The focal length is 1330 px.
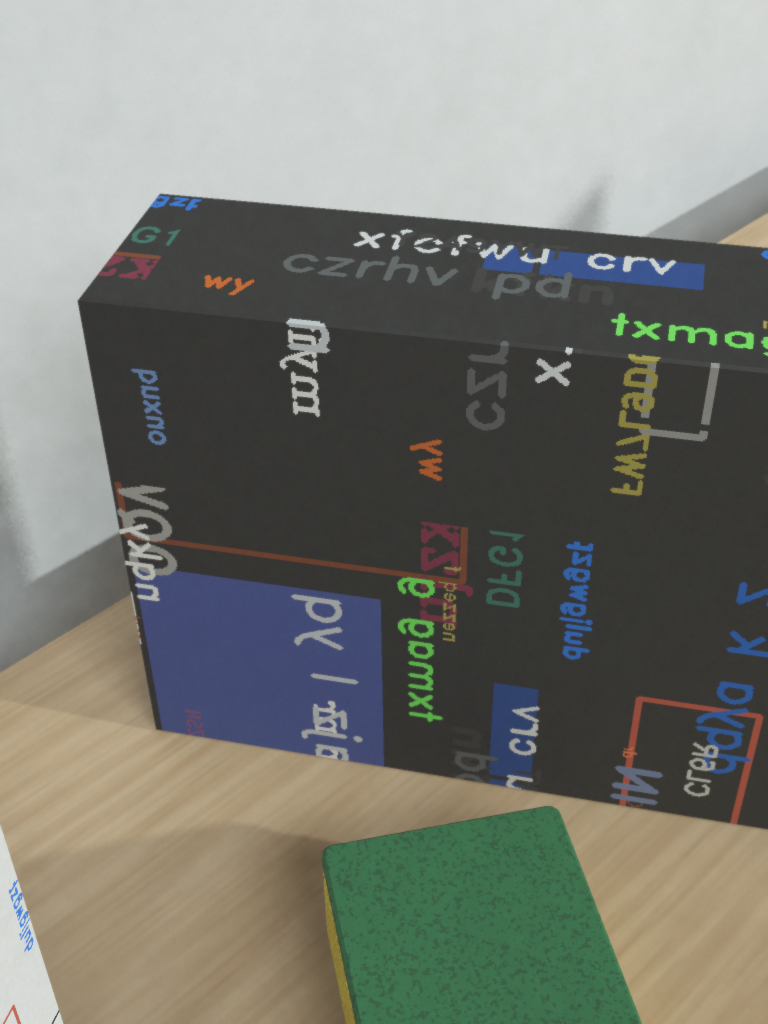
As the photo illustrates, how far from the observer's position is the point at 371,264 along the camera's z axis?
0.345 m

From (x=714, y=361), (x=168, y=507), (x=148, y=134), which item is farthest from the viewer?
(x=148, y=134)

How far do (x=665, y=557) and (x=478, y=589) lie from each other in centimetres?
5.3

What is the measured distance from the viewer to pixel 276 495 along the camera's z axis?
1.183ft

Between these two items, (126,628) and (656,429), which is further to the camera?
(126,628)

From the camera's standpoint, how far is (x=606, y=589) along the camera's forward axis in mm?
356

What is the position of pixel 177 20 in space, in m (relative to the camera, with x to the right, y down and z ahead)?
(-0.072, -0.170, 0.460)

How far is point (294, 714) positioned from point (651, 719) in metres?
0.110

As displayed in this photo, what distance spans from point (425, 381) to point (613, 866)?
0.537 ft

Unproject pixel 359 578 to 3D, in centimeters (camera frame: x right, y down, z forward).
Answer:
(-0.7, 1.9, 37.3)

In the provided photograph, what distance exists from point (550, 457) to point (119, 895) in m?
0.182

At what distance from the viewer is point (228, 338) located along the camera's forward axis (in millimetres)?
331

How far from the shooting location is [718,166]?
773 millimetres

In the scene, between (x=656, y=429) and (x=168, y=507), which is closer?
(x=656, y=429)

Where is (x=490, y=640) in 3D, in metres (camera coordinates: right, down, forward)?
(0.030, 0.037, 0.378)

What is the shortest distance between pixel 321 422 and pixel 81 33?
0.184m

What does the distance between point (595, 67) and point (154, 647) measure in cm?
38.9

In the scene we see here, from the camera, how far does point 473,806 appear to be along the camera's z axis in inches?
16.21

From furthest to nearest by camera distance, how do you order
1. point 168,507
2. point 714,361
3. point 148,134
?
point 148,134
point 168,507
point 714,361

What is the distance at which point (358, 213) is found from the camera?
36.7 cm

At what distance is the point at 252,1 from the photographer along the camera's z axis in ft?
1.574

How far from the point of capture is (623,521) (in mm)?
340

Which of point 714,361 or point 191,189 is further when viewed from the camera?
point 191,189
